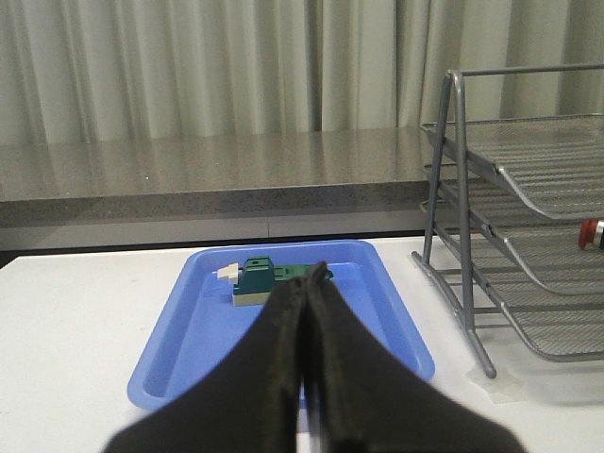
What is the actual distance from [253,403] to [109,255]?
2.437 ft

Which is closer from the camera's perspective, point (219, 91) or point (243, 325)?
point (243, 325)

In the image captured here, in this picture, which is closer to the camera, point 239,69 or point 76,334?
point 76,334

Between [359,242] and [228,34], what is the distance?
797mm

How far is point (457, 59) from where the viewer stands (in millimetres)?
1248

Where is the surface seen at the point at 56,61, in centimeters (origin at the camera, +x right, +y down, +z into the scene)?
(-64.3, -37.5, 121.8)

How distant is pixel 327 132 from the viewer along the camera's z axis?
125.5 cm

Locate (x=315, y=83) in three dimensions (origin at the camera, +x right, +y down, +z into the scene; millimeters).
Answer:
(35, -333, 1264)

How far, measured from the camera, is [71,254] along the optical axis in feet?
2.481

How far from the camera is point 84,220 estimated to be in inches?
29.42

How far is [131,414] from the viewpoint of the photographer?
0.402 meters

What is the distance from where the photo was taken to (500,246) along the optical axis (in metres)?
0.401

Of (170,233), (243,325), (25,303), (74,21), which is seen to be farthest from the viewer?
(74,21)

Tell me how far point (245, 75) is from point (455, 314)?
0.923 meters

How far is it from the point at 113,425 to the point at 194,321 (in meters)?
0.158

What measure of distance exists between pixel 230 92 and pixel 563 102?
2.959ft

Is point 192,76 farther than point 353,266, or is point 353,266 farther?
point 192,76

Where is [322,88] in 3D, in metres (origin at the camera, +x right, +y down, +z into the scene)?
(0.053, -0.316, 1.247)

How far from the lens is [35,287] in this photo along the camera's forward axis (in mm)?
650

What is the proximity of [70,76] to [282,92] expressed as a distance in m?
0.568

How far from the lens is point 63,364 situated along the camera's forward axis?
1.564ft

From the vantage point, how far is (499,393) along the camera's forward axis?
40.4 cm

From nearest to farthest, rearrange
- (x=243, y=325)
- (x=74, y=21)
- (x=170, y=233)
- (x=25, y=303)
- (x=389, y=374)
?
1. (x=389, y=374)
2. (x=243, y=325)
3. (x=25, y=303)
4. (x=170, y=233)
5. (x=74, y=21)
